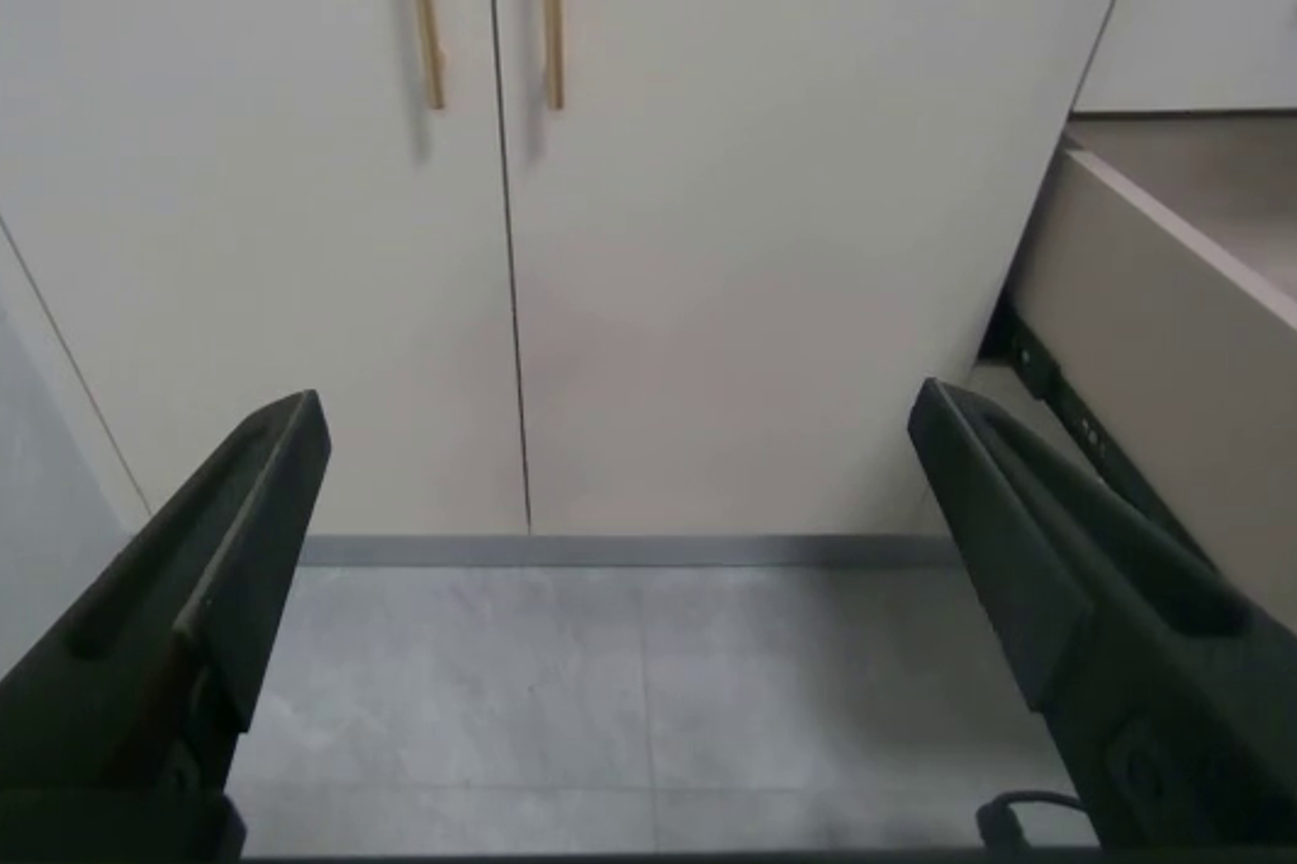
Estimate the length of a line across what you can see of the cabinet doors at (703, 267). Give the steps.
True span ≈ 40.0 cm
Edges: (517, 267), (1006, 267)
Apparent span = 1006 − 517 = 489 px
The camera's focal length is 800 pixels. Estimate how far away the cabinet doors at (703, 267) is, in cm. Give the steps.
Distance from the camera = focal length × true span / apparent span = 800 × 40.0 / 489 = 65.4 cm
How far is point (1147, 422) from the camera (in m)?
0.53
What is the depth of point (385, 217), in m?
0.62
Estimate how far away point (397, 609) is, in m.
0.94
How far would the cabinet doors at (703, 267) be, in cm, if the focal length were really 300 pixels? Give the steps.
Distance from the camera = focal length × true span / apparent span = 300 × 40.0 / 489 = 24.5 cm
